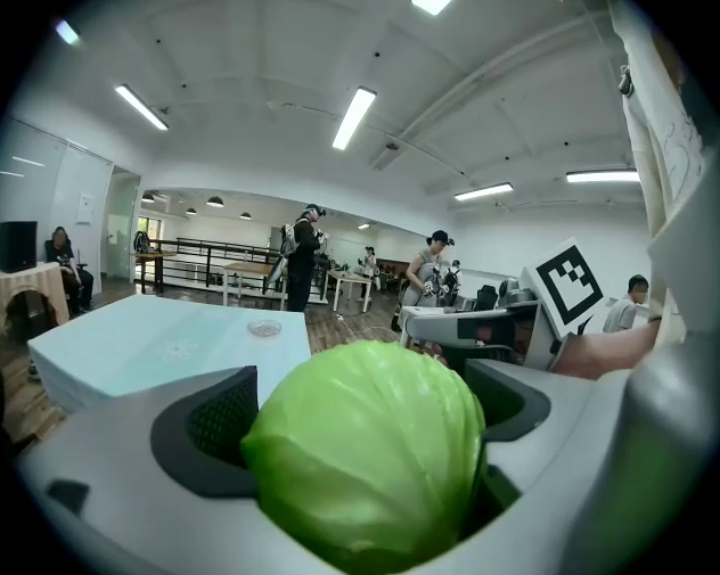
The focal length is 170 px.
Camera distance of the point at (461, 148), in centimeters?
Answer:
About 222.2 cm.
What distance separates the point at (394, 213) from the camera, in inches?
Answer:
About 153.3 in.
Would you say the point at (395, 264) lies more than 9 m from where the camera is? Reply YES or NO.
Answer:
NO.
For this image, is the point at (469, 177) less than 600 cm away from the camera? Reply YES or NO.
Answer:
YES.
